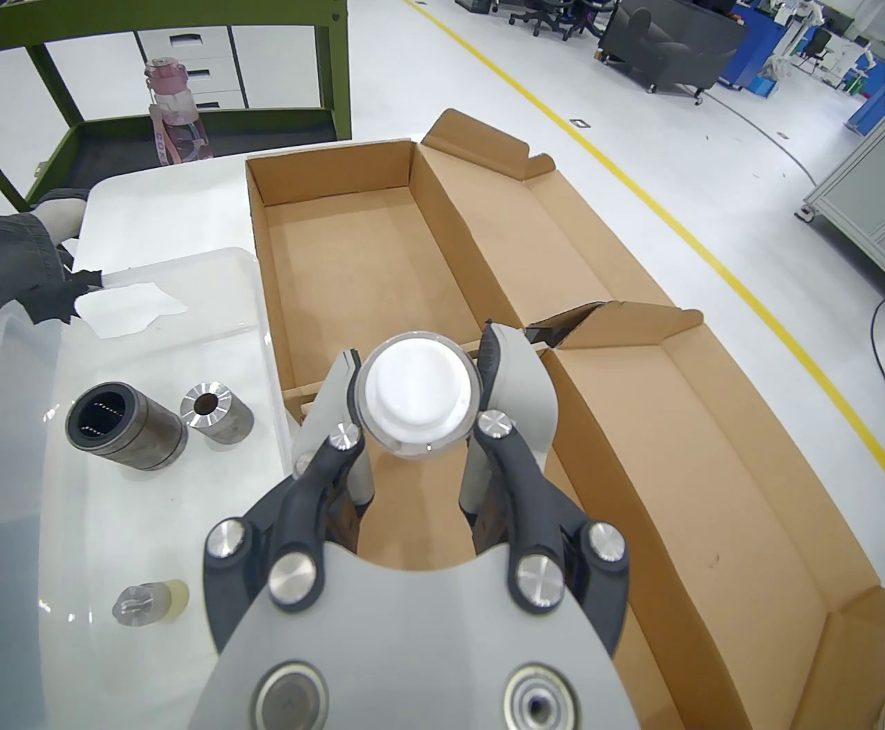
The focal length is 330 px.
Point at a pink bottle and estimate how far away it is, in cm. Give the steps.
Pixel: (180, 135)
Edge pixels: (151, 115), (195, 105)
Apparent size = √((195 - 151)² + (115 - 105)²) = 45 px
Real size ≈ 9.4 cm
Distance = focal length · real size / apparent size = 330 · 9.4 / 45 = 68.9 cm
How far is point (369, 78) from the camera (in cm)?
199.8
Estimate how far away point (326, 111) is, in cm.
87.0
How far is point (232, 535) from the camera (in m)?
0.07
